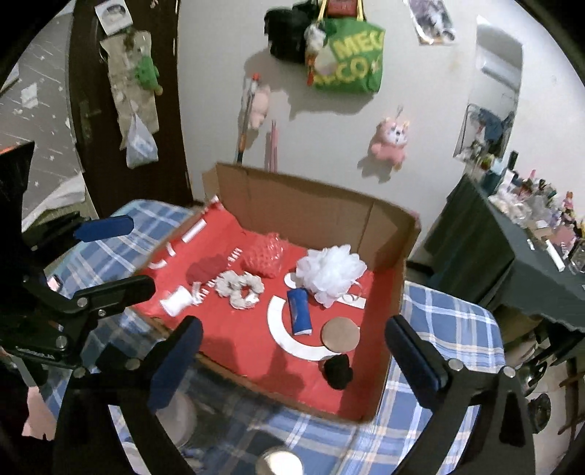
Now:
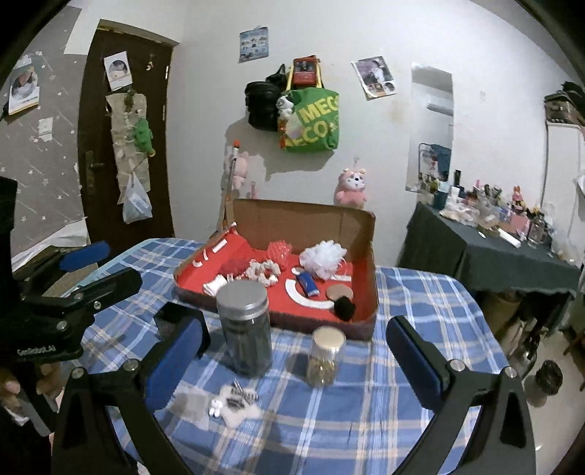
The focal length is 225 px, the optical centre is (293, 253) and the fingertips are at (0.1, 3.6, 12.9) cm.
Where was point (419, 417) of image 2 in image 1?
out of view
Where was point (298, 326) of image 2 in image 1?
[264, 395]
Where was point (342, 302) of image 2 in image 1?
[335, 367]
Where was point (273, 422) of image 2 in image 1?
out of view
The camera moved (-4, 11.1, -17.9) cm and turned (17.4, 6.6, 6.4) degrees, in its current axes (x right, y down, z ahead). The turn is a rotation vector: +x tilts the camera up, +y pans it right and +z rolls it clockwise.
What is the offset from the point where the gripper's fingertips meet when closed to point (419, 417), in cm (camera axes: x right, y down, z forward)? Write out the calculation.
In image 1: out of view, so can't triangulate
Estimated depth ~ 19.2 cm
Right of the camera ~ 16.0 cm
Down from the camera ~ 20.7 cm
From the fingertips = (right, down, depth) - fingertips = (16.0, 20.7, 19.2) - (0.1, 3.6, 12.9) = (15.9, 17.1, 6.3) cm
Between the fingers? no
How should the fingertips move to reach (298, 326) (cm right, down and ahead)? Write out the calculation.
In image 1: (264, 395)
Lens distortion: too large to triangulate
Estimated depth ~ 33.7 cm
Right of the camera ~ 0.8 cm
Down from the camera ~ 11.3 cm
From the fingertips = (right, down, depth) - fingertips = (0.8, 11.3, 33.7) - (0.1, 3.6, 12.9) = (0.7, 7.7, 20.8) cm
Between the fingers? no
